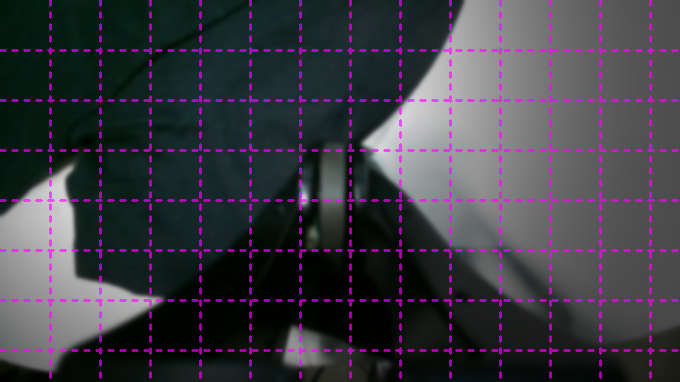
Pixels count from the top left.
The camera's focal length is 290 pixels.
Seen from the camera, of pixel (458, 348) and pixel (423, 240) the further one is pixel (423, 240).
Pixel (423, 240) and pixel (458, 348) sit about 1.1 inches from each other.
